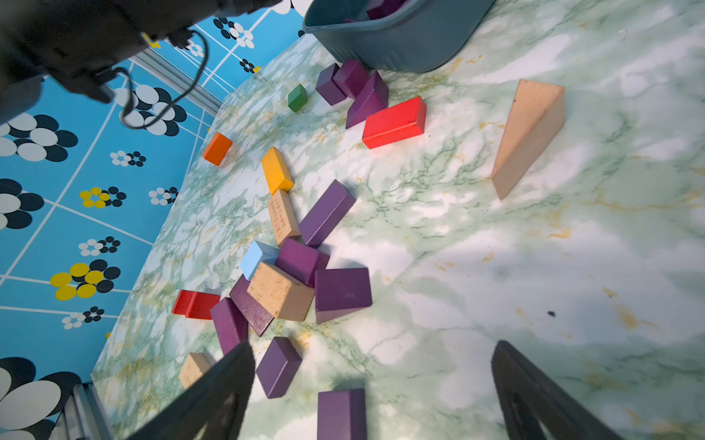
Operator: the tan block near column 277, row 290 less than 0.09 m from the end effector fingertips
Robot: No
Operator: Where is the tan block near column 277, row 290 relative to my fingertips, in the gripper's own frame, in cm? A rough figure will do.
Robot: 8 left, 6 down, 9 forward
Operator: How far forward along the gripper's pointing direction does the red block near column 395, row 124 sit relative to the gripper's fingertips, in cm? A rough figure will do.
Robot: 17
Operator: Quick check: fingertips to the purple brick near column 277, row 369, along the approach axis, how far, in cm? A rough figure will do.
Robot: 6
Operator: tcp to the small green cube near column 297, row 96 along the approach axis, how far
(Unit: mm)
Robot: 346
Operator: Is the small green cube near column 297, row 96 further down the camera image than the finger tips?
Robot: No
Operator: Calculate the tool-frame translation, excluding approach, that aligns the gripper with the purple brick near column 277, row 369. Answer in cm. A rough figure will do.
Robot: 7 left, 10 down
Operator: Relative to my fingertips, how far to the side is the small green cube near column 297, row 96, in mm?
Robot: 108 left
